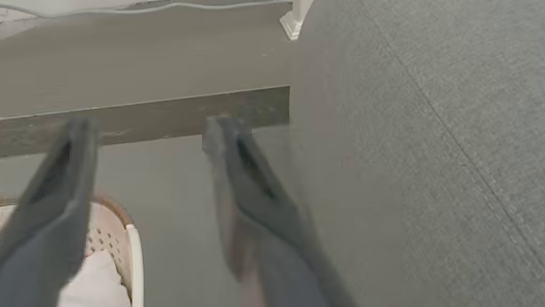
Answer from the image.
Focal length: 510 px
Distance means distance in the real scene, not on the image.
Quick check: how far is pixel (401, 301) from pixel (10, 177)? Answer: 0.571 m
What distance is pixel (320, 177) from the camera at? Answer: 0.488 m
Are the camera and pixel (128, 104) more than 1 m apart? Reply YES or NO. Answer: NO
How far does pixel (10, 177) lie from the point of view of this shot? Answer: 0.689 m
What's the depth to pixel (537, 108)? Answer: 0.313 m
